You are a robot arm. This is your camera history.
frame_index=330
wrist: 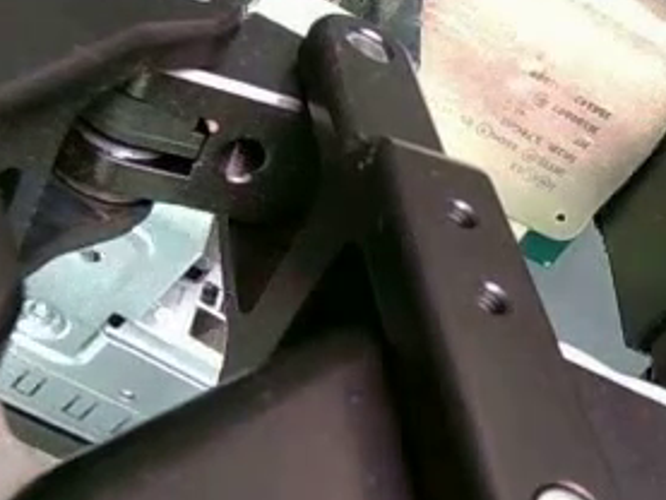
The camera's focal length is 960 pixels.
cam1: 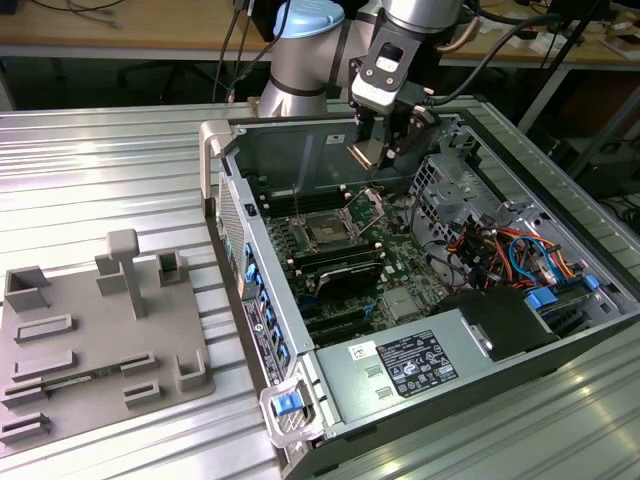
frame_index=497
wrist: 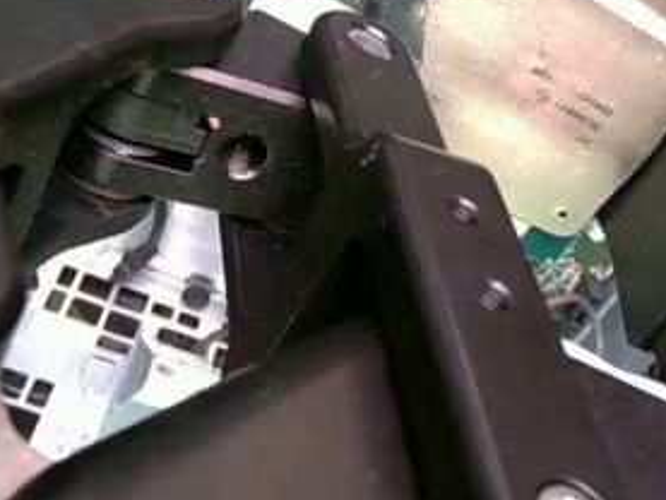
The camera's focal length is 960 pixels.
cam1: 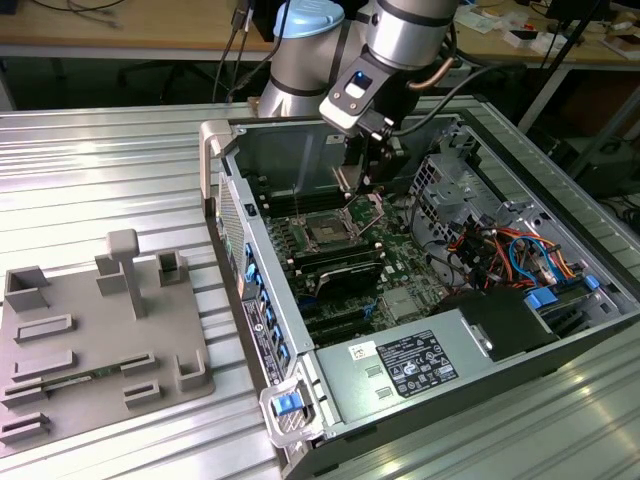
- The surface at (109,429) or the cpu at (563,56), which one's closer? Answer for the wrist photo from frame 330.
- The cpu at (563,56).
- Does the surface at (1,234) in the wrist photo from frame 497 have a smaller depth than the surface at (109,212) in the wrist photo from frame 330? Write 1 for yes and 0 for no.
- 1
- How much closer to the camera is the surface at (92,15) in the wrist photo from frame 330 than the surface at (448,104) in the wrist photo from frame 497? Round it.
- 5 centimeters.
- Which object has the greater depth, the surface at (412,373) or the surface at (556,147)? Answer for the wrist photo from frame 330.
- The surface at (556,147).
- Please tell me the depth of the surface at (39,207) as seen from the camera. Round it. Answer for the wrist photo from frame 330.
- 10 centimeters.
